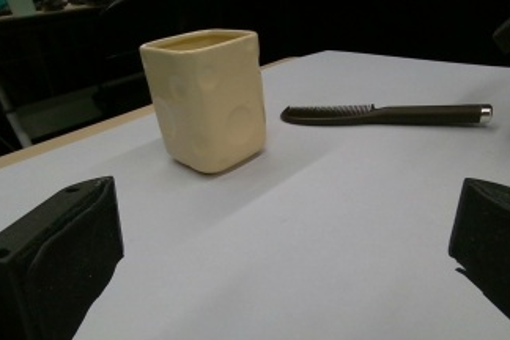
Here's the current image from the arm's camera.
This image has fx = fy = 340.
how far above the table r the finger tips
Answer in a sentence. The drop is 0.096m.
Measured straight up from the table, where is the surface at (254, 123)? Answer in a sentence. It's 0.039m up.
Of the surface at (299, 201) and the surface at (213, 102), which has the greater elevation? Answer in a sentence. The surface at (213, 102) is higher.
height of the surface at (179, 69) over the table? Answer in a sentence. Its height is 0.100m.
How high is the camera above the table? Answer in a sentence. It's 0.158m up.
